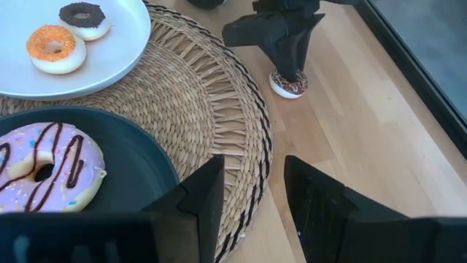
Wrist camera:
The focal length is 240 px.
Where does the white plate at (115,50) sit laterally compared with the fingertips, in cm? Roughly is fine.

left: 15 cm

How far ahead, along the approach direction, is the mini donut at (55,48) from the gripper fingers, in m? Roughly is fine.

0.16 m

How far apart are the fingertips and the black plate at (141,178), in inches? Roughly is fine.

6 in

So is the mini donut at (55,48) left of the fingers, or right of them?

left

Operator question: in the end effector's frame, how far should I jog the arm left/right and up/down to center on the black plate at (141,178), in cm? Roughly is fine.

left: 9 cm, down: 6 cm

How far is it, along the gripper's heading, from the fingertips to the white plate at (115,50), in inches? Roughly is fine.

8 in

